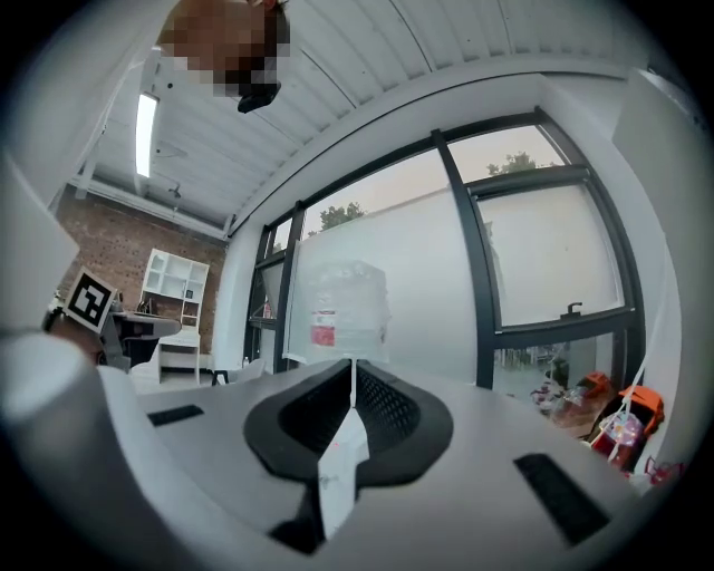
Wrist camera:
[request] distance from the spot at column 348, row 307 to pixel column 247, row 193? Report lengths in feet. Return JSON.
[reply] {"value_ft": 8.8}
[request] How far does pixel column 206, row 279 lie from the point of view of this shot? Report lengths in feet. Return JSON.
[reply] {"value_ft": 8.0}
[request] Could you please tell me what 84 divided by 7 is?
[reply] It is 12.
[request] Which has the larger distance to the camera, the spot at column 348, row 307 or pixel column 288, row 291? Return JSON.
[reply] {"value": "pixel column 288, row 291"}
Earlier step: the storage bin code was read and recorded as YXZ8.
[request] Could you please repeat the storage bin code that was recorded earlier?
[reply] The code was YXZ8.
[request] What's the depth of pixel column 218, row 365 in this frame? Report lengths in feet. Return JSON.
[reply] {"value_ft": 6.4}
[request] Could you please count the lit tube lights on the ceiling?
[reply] There is one lit tube light visible on the ceiling.
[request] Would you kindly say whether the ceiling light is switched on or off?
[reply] The ceiling light is switched on.
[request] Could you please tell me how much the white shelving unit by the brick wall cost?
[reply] I'm sorry, but the price of the shelving unit can't be told from the photo.
